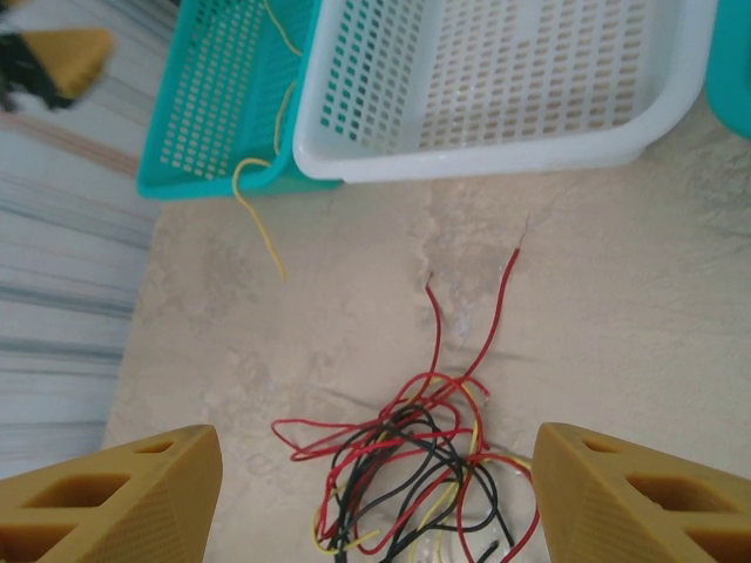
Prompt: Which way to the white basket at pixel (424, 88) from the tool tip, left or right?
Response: Right

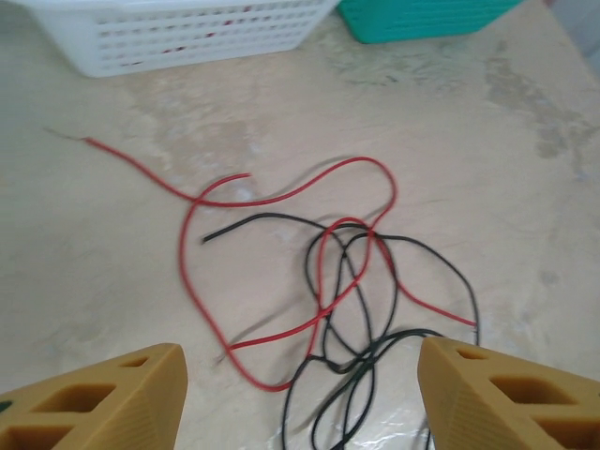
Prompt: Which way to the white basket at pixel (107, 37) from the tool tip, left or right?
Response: Left

